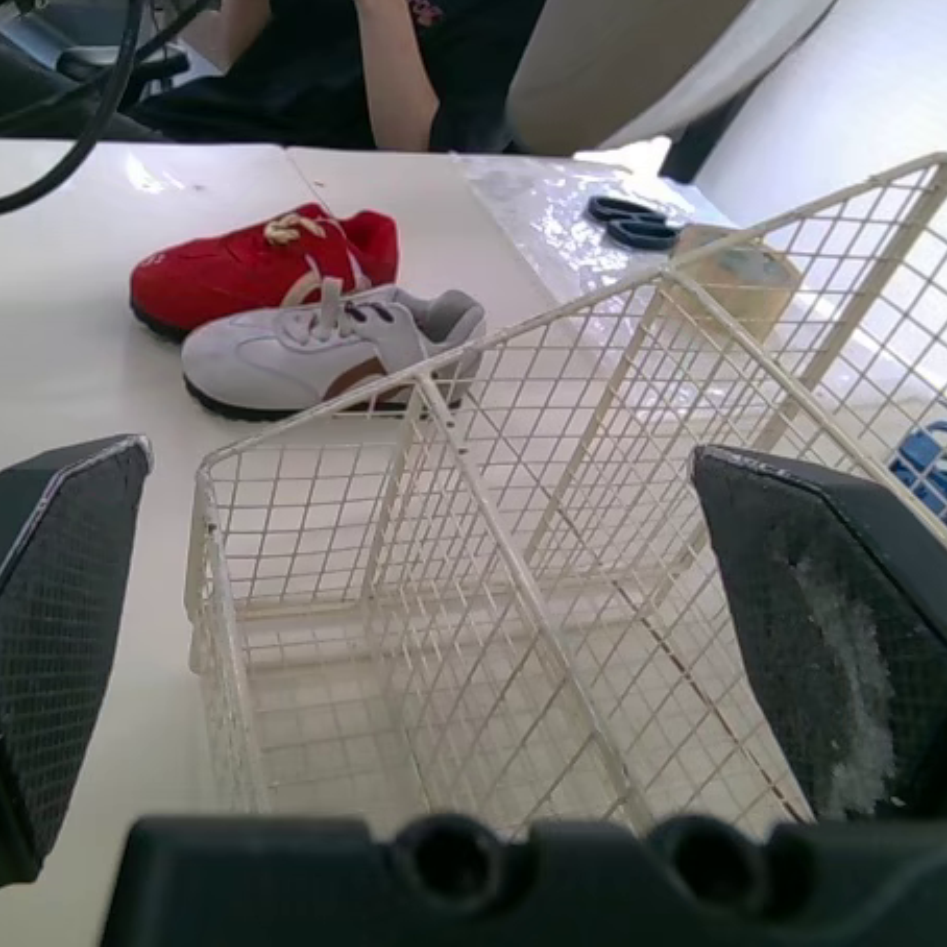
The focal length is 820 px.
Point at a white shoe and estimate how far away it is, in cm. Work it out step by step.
Pixel: (259, 363)
Endpoints: (191, 390), (462, 292)
Span in the image = √((462 - 191)² + (390 - 292)²) = 288 px
Real span ≈ 15.0 cm
Depth = focal length · real span / span in the image = 820 · 15.0 / 288 = 42.7 cm
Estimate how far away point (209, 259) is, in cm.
45.8
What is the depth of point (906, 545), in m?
0.07
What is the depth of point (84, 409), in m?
0.40
